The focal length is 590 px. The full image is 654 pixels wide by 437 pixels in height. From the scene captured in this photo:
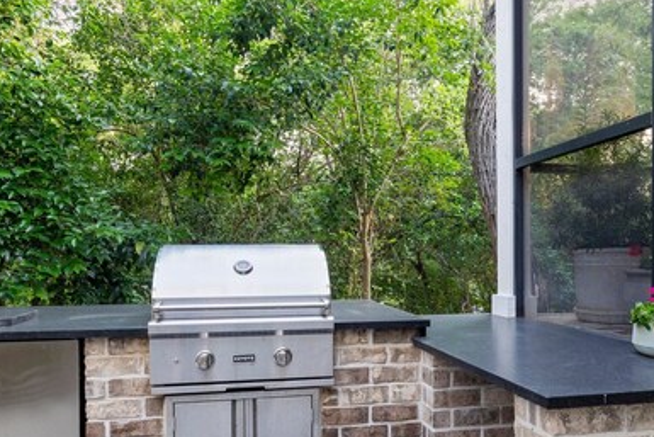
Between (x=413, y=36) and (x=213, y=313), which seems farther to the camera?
(x=413, y=36)

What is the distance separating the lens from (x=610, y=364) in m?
2.01

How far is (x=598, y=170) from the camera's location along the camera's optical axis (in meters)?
2.99

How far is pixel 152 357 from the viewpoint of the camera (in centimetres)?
250

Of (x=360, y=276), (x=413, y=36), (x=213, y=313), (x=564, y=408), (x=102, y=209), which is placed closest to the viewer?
(x=564, y=408)

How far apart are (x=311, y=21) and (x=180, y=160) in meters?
1.68

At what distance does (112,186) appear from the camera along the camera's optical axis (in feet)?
18.7

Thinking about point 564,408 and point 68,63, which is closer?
point 564,408

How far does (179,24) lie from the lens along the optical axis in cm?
618

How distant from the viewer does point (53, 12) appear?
601 cm

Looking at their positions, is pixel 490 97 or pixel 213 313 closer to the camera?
pixel 213 313

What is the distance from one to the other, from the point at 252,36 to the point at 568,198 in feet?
10.5

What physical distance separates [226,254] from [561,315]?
1.83 meters

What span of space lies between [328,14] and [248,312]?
11.8 feet

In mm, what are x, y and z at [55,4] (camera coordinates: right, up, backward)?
(-2795, 2187, -6403)

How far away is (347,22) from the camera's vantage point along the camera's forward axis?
544 cm

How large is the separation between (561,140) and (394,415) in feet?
5.72

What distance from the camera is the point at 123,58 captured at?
568 centimetres

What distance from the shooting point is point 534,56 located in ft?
11.9

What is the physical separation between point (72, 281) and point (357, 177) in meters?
2.98

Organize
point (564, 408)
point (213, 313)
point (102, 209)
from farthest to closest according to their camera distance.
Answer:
point (102, 209)
point (213, 313)
point (564, 408)

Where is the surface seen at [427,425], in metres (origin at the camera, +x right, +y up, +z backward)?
(0.46, -0.95, -2.66)

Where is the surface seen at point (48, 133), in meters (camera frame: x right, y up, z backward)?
(-2.13, 0.64, -4.67)
